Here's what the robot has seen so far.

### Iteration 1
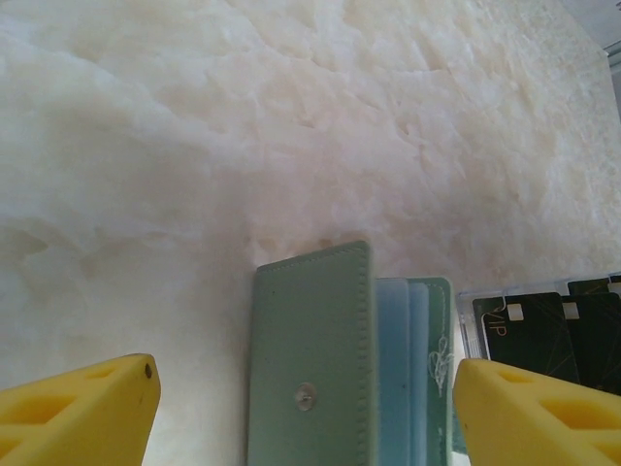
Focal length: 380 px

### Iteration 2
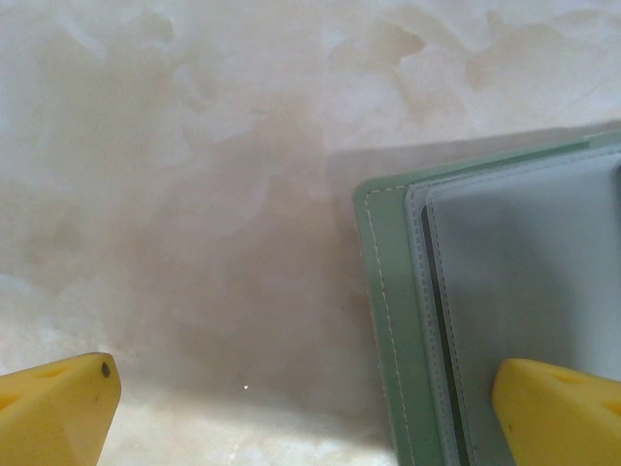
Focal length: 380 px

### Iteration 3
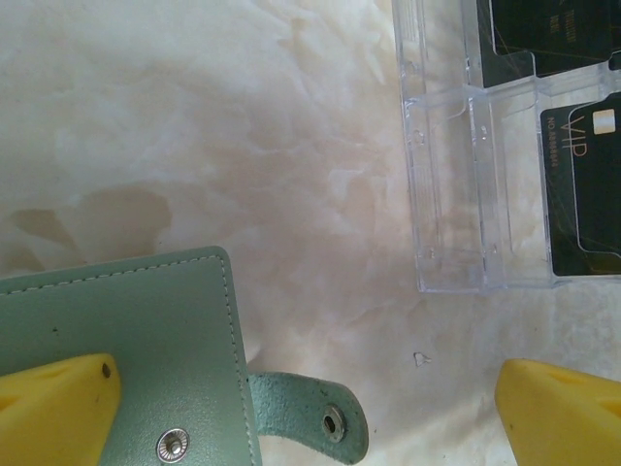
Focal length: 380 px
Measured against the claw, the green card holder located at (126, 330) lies left.
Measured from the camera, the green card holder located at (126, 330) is 0.10 m away.
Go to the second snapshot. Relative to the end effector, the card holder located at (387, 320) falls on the right.
